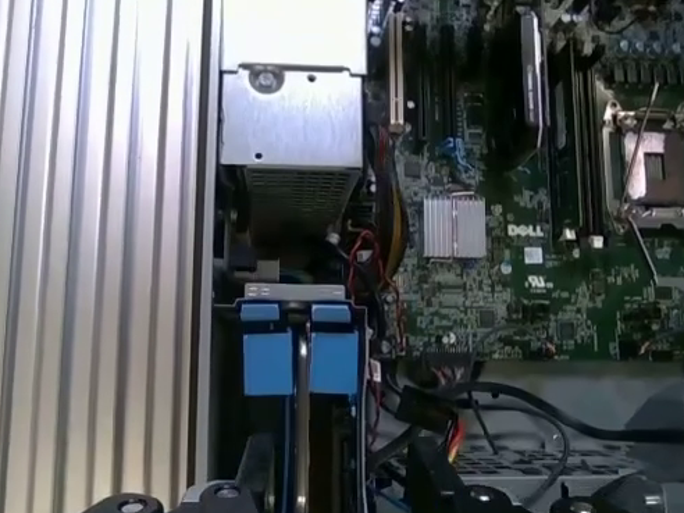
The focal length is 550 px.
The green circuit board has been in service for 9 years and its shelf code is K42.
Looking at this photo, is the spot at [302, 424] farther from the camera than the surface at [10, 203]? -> no
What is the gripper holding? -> Nothing that can be seen
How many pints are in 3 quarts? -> There are 6 pints in 3 quarts.
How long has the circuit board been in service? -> The circuit board has been in service for 9 years.
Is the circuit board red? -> No, it's green
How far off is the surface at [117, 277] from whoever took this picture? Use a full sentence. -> The depth of the surface at [117, 277] is 15.1 inches.
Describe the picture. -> An open computer case shows a green circuit board, a metal power supply box, blue plastic tabs and loose cables, with ridged metal on the left and dark gripper parts along the bottom edge.
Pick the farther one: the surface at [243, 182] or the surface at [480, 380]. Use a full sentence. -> Between the surface at [243, 182] and the surface at [480, 380], the greater distance from the camera belongs to the surface at [480, 380].
